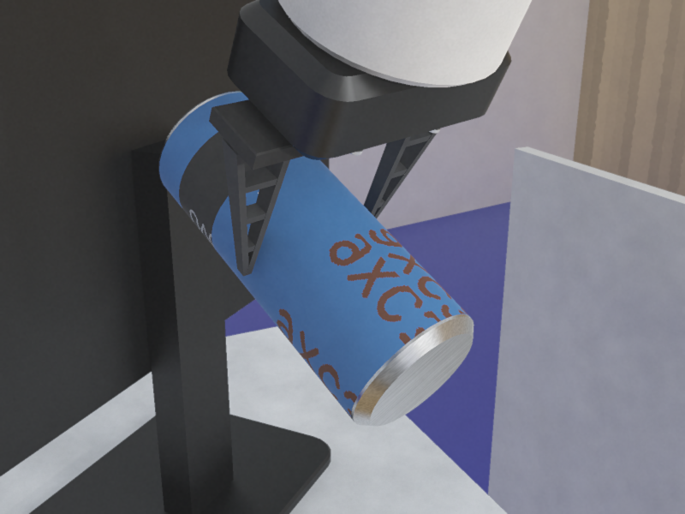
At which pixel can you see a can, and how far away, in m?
(327, 277), 0.264 m

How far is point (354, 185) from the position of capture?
11.762 ft

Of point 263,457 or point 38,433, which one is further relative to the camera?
point 263,457

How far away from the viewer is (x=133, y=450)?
2.180 ft

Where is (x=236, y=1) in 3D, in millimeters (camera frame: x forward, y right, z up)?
(580, -76, 185)

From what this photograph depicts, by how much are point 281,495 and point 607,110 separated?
3925mm

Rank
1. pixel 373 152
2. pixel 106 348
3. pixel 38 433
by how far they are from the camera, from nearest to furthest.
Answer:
1. pixel 38 433
2. pixel 106 348
3. pixel 373 152

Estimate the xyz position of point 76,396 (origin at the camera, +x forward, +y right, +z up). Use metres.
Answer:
(0.487, -0.161, -0.084)

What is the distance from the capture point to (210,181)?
0.959 feet

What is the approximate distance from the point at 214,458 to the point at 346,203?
36.7cm

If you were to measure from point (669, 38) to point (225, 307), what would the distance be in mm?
3708

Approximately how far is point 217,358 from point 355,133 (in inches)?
15.16

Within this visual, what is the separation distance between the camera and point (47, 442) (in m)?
0.470

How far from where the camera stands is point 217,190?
29.0cm

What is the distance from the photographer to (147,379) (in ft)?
2.615

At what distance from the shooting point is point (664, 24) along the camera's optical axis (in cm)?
379.0

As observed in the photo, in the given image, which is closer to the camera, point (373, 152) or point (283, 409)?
point (283, 409)

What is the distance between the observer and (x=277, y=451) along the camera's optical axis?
663 millimetres
